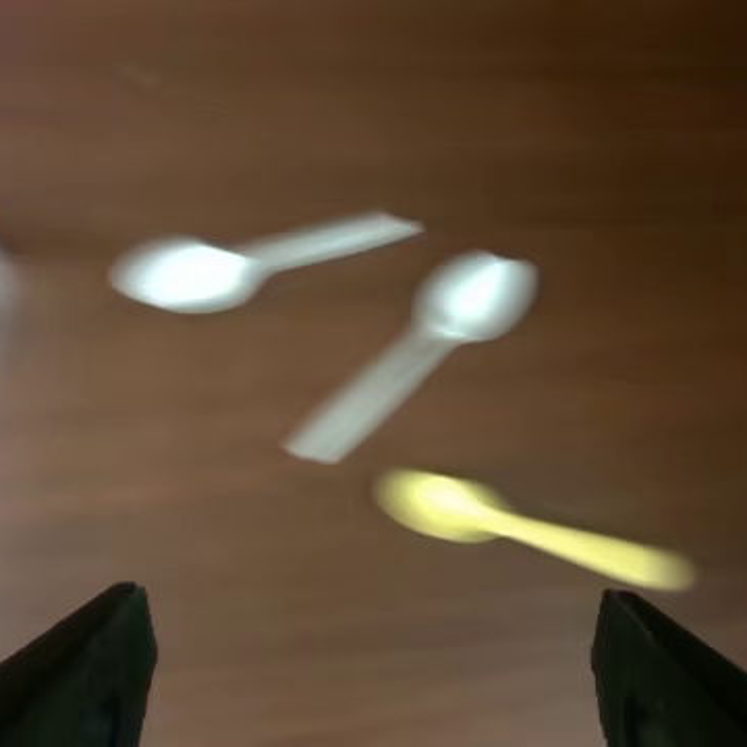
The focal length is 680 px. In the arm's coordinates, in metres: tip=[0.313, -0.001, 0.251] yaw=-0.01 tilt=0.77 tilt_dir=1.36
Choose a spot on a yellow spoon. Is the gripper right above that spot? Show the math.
Yellow spoon: at (445, 507)
Spot straight below the gripper: (274, 600)
Gap right in the picture: about 0.090 m
Gap up in the picture: about 0.049 m
Picture right, in the arm's axes = (cos(yaw), sin(yaw)) = (cos(-0.01), sin(-0.01)) = (1.000, -0.010)
Picture up, in the arm's axes = (-sin(yaw), cos(yaw)) = (0.010, 1.000)
Move = gap right * picture right + gap up * picture up = 0.090 * (1.000, -0.010) + 0.049 * (0.010, 1.000) = (0.090, 0.048) m
Goal = tip + move = (0.313, -0.001) + (0.090, 0.048) = (0.403, 0.047) m
Distance to move = sqrt(0.090^2 + 0.048^2) = 0.102 m
Lined up (within 0.02 m)? 0.102 >= 0.02, so no
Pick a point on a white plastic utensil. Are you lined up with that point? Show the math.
White plastic utensil: at (476, 293)
Spot straight below the gripper: (274, 600)
Gap right in the picture: about 0.114 m
Gap up in the picture: about 0.180 m
Picture right, in the arm's axes = (cos(yaw), sin(yaw)) = (cos(-0.01), sin(-0.01)) = (1.000, -0.010)
Picture up, in the arm's axes = (-sin(yaw), cos(yaw)) = (0.010, 1.000)
Move = gap right * picture right + gap up * picture up = 0.114 * (1.000, -0.010) + 0.180 * (0.010, 1.000) = (0.116, 0.179) m
Goal = tip + move = (0.313, -0.001) + (0.116, 0.179) = (0.429, 0.178) m
Distance to move = sqrt(0.116^2 + 0.179^2) = 0.213 m
Lined up (within 0.02 m)? 0.213 >= 0.02, so no
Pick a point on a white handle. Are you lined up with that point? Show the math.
White handle: at (366, 403)
Spot straight below the gripper: (274, 600)
Gap right in the picture: about 0.046 m
Gap up in the picture: about 0.106 m
Picture right, in the arm's axes = (cos(yaw), sin(yaw)) = (cos(-0.01), sin(-0.01)) = (1.000, -0.010)
Picture up, in the arm's axes = (-sin(yaw), cos(yaw)) = (0.010, 1.000)
Move = gap right * picture right + gap up * picture up = 0.046 * (1.000, -0.010) + 0.106 * (0.010, 1.000) = (0.047, 0.106) m
Goal = tip + move = (0.313, -0.001) + (0.047, 0.106) = (0.360, 0.105) m
Distance to move = sqrt(0.047^2 + 0.106^2) = 0.116 m
Lined up (within 0.02 m)? 0.116 >= 0.02, so no
